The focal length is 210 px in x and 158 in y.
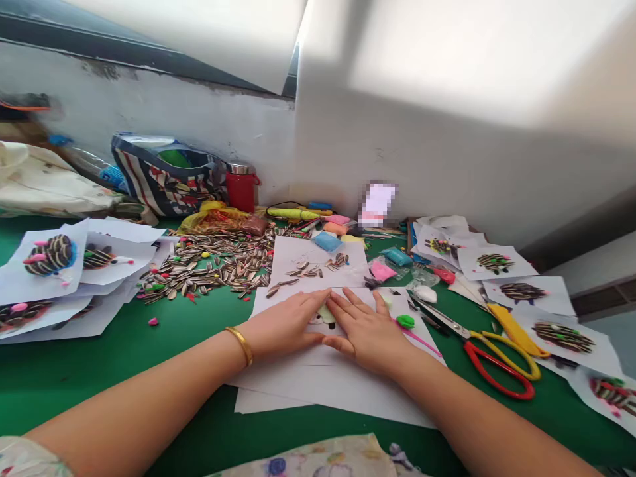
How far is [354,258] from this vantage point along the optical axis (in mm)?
485

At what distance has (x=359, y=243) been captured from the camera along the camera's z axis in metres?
0.507

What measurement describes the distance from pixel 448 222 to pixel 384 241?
0.197 metres

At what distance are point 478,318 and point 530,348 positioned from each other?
0.088m

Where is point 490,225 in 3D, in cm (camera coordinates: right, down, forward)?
(57.7, -5.6, 68.2)

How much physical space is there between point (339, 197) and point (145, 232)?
462 mm

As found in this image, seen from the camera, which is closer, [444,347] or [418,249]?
[444,347]

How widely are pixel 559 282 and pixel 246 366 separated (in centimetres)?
61.6

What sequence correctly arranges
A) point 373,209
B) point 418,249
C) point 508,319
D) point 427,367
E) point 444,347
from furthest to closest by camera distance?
point 373,209, point 418,249, point 508,319, point 444,347, point 427,367

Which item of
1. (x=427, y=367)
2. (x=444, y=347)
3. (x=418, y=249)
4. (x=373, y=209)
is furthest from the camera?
(x=373, y=209)

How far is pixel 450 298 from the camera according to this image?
17.63 inches

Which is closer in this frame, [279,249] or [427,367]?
[427,367]

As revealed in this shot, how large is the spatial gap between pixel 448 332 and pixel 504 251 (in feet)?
1.043

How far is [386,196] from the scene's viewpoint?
1.852 feet

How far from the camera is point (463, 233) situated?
22.56 inches

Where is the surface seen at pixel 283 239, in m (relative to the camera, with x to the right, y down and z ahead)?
(-0.075, 0.004, 0.466)

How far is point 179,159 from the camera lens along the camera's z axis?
0.444 metres

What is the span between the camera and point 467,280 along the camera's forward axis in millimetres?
470

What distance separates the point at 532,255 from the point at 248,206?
1.090 metres

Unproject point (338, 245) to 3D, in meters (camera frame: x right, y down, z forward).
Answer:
(0.050, 0.024, 0.496)

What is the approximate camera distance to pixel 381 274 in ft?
1.460

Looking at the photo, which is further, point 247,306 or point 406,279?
point 406,279

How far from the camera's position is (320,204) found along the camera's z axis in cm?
60.5
